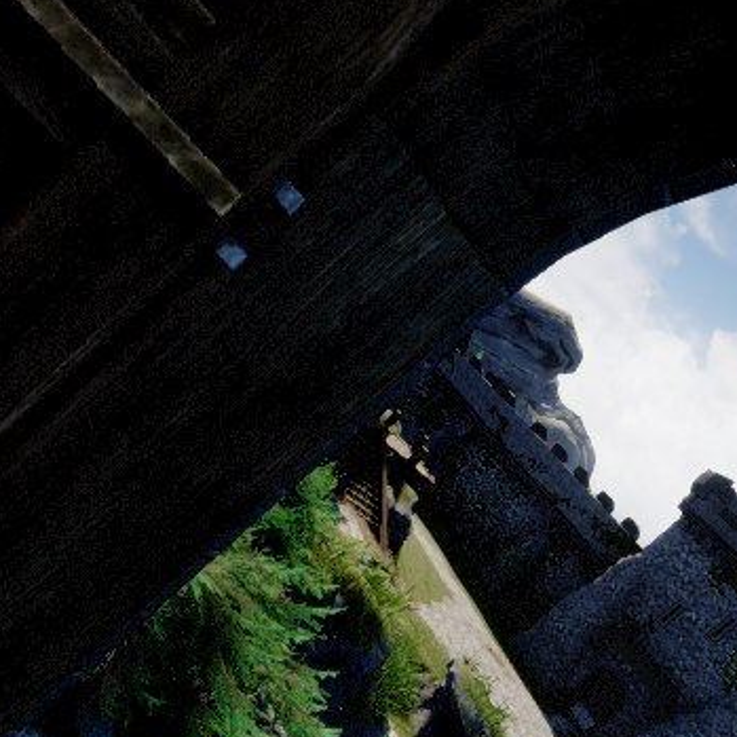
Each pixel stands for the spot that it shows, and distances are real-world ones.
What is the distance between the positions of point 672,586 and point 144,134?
4630cm

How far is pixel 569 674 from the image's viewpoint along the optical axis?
41.5 metres

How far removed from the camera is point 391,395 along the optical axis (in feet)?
4.20

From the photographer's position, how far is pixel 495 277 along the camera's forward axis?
3.36 feet

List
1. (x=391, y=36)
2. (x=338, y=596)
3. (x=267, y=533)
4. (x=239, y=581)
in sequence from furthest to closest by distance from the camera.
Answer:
(x=338, y=596) → (x=267, y=533) → (x=239, y=581) → (x=391, y=36)

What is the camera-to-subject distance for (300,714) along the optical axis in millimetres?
3334

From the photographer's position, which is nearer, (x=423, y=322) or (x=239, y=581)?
(x=423, y=322)

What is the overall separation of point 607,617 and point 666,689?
5.08 metres

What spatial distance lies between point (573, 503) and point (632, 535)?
5.41 metres

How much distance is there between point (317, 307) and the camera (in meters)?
0.91

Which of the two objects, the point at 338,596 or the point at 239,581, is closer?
the point at 239,581

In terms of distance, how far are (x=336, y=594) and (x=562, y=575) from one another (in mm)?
43867

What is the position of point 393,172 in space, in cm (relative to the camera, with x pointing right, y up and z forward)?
(3, 25, 84)

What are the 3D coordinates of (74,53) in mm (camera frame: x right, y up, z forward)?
(-267, 289, 629)

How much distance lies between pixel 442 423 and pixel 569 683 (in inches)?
986

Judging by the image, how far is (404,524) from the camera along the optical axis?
33.6 meters

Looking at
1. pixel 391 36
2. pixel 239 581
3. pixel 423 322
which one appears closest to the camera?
pixel 391 36

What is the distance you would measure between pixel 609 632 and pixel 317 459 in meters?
44.9

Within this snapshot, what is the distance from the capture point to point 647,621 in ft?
133

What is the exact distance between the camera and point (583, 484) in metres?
54.9

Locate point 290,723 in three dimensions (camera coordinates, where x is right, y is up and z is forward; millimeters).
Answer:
(-369, -1719, 3323)

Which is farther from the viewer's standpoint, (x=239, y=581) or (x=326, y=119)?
(x=239, y=581)

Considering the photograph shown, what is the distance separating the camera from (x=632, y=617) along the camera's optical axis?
41068 millimetres
